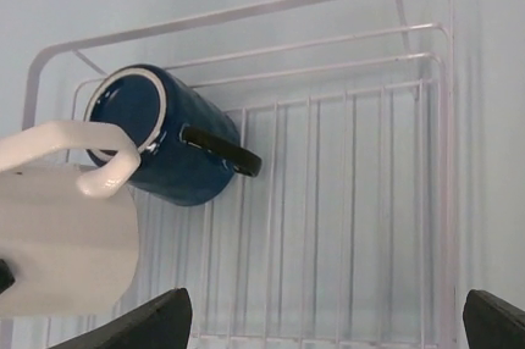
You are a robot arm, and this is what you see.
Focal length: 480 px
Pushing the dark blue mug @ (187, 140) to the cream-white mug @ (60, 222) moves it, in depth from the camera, closer
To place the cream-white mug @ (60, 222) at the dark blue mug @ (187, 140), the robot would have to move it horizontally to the right in the image.
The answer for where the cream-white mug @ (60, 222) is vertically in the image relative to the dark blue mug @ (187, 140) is down.
